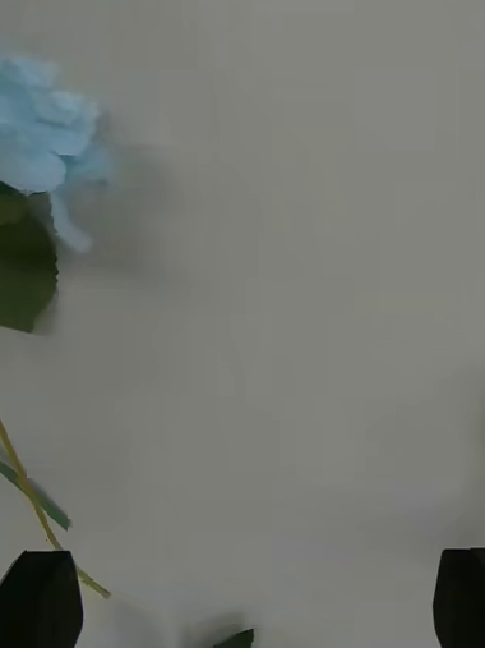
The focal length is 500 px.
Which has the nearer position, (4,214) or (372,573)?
(4,214)

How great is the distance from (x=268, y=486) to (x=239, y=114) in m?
0.219

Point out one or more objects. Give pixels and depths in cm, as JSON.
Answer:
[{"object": "blue flower", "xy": [22, 136], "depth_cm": 20.6}]

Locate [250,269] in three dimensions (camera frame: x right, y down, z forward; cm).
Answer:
(0.5, -3.0, 27.8)

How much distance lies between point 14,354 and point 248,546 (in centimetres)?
19.1

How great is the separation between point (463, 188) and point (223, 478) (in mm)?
219

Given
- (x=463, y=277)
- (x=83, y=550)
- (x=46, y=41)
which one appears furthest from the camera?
(x=83, y=550)

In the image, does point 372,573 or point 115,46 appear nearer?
point 115,46

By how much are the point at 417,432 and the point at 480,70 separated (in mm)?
202

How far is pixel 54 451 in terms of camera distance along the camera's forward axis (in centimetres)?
31.2

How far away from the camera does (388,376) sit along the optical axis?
29.5 cm

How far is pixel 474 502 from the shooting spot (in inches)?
12.59

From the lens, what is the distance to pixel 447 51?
0.801 ft

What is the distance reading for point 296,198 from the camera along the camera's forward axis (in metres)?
0.266

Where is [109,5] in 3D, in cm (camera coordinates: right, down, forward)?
(-6.5, -15.5, 24.0)

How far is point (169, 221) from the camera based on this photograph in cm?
27.1

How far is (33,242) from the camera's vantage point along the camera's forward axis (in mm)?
273

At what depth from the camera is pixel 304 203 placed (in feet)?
0.876
